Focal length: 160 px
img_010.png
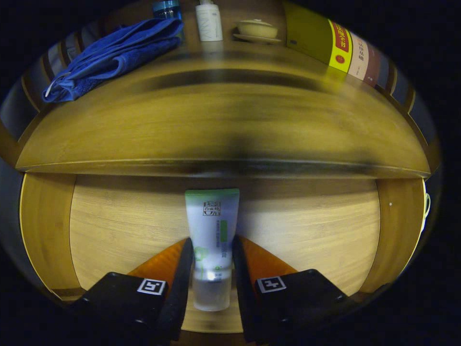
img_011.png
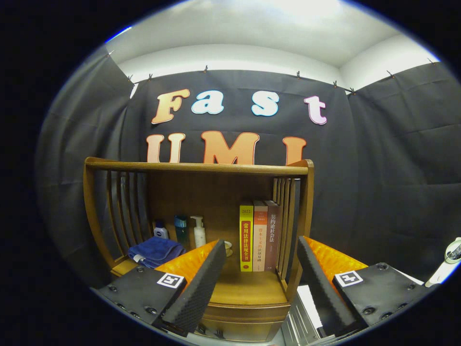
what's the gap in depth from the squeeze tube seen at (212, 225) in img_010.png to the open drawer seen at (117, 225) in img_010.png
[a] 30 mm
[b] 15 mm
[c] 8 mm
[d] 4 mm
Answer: a
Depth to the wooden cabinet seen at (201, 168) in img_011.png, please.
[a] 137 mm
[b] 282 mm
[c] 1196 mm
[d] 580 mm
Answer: b
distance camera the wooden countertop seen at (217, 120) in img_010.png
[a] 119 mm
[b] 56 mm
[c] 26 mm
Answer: b
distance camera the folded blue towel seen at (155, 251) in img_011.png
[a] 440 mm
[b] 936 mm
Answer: a
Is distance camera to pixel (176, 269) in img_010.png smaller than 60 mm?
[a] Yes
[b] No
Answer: b
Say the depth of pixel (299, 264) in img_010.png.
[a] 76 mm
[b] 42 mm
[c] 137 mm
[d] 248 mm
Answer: c
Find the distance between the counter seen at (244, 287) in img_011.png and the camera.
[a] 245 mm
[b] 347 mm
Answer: b
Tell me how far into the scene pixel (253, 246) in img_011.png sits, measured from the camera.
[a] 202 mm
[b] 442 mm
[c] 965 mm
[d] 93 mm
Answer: b
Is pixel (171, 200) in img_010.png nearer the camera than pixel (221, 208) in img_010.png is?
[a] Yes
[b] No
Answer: b
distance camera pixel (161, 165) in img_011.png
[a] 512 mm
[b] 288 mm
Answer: b
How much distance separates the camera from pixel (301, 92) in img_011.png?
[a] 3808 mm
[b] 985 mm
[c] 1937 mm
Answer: b
